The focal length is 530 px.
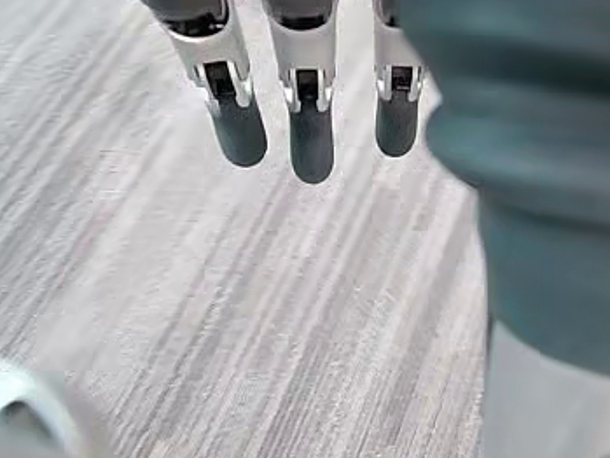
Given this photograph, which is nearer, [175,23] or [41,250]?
[175,23]

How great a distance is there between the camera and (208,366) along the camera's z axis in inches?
20.49

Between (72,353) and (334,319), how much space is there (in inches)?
10.26

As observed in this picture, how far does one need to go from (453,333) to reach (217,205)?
0.323 meters

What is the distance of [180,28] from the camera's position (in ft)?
0.371

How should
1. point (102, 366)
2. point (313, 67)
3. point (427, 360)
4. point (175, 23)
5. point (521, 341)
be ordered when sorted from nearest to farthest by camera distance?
point (521, 341), point (175, 23), point (313, 67), point (102, 366), point (427, 360)

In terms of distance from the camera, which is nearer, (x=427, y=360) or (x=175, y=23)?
(x=175, y=23)

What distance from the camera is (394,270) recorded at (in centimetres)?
62.2

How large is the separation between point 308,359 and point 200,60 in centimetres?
46.4

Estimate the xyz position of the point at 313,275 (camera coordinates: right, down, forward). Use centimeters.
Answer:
(1.0, 5.1, 58.1)

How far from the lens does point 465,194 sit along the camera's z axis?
0.689m

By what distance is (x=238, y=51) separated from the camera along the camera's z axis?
0.455 ft

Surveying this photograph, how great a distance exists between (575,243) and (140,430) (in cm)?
50.5

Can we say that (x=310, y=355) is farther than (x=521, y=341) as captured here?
Yes

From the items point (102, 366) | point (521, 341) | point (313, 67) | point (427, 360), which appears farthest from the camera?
point (427, 360)

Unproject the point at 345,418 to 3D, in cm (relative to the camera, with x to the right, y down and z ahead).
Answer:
(4.4, 20.4, 56.1)

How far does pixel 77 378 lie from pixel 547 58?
50.6cm

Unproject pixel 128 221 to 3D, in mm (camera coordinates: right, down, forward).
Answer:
(-170, -7, 521)

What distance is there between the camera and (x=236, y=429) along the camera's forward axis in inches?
20.41

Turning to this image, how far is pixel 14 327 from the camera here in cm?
46.8

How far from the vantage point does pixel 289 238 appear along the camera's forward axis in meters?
0.579

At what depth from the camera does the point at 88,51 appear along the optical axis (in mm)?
540

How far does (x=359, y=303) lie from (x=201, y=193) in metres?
0.212
